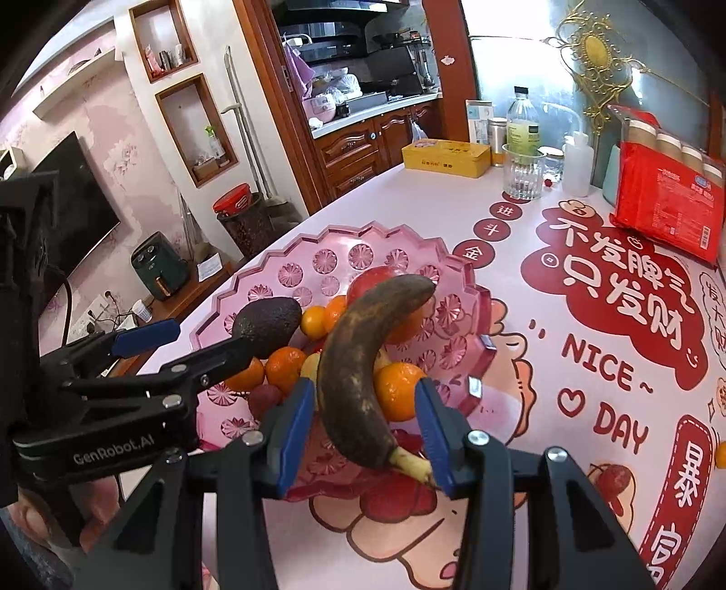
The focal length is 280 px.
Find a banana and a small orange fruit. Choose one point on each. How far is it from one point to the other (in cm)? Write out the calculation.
Banana: pixel (359, 431), depth ≈ 13.8 cm
Small orange fruit: pixel (311, 324), depth ≈ 27.5 cm
Offset in the image plane ≈ 7.1 cm
Depth offset = 27.5 − 13.8 = 13.7 cm
Distance = √(offset in the image plane² + depth offset²) = √(7.1² + 13.7²) = 15.4 cm
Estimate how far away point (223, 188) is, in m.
1.271
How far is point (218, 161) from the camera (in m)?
1.223
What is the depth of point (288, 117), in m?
0.931
